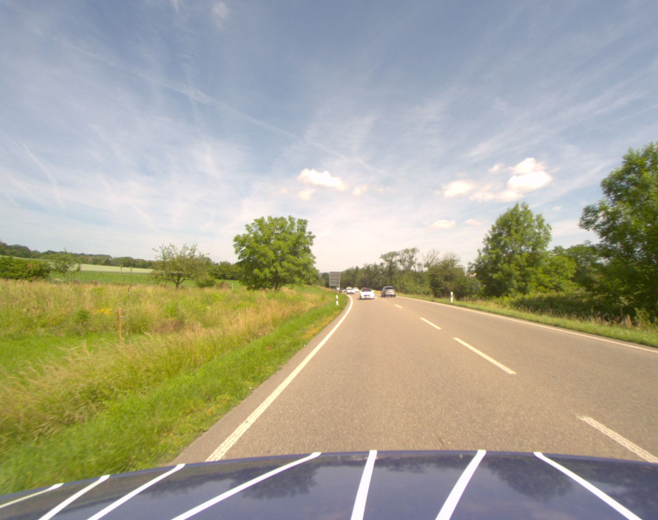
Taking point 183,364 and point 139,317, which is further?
point 139,317

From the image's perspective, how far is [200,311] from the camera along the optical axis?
15.5 m

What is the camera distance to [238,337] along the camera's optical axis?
10.2m

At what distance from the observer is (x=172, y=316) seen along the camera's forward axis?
47.7 ft

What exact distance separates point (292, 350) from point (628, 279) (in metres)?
19.5

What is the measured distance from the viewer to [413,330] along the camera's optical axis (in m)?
11.3

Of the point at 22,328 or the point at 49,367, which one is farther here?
the point at 22,328

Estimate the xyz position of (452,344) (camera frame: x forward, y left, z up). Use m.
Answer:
(8.28, -3.42, -2.33)

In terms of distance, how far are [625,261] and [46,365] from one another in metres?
27.6

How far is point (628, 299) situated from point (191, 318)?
78.9 feet

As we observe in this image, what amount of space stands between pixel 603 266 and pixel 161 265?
39.1m

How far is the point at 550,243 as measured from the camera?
107 feet

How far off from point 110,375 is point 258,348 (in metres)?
4.01

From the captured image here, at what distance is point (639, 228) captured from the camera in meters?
14.9

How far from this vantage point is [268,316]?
13.2 metres

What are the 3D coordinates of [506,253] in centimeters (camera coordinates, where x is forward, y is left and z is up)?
(3606, -2143, 86)

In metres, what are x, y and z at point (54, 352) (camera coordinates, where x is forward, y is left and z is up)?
(10.97, 8.32, -2.92)

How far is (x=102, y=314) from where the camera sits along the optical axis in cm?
1432

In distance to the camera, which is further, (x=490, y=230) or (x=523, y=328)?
(x=490, y=230)

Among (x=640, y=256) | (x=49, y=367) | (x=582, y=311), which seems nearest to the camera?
(x=49, y=367)

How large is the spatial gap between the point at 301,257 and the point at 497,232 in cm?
2313

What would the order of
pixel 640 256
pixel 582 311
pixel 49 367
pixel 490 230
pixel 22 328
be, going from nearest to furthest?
1. pixel 49 367
2. pixel 22 328
3. pixel 640 256
4. pixel 582 311
5. pixel 490 230

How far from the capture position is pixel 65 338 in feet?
40.7
